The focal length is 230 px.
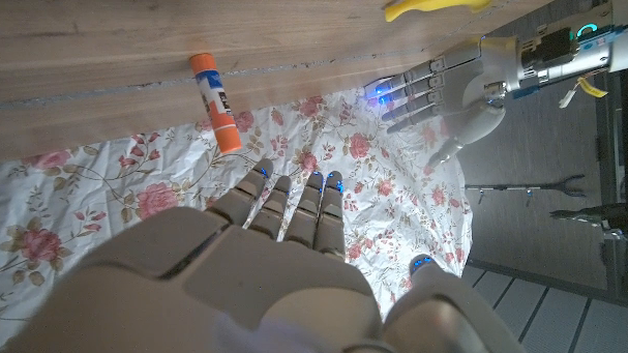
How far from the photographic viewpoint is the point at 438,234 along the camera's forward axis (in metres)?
0.978

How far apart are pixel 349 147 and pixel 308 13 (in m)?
0.511

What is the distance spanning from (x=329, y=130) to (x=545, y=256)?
2.065m

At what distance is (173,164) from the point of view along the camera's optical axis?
53.4 cm

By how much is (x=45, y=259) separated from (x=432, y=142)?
1.173 meters

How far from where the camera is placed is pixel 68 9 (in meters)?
0.159

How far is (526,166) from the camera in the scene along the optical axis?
1.657m

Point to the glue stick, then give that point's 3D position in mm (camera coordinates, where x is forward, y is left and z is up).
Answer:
(215,100), at (270, 113, 80)

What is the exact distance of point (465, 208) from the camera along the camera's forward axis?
3.450 ft

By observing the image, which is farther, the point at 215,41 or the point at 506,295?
the point at 506,295

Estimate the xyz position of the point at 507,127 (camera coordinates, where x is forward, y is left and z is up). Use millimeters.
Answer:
(1685, -1412, 323)

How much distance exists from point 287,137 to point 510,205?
198.6 cm

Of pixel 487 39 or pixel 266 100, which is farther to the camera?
pixel 266 100

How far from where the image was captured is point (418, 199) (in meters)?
0.920

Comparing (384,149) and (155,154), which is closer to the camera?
(155,154)

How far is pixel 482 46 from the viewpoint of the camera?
30.8 cm

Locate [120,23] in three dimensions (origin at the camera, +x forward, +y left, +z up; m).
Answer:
(0.184, 0.149, 0.109)

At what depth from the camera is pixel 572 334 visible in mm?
1422
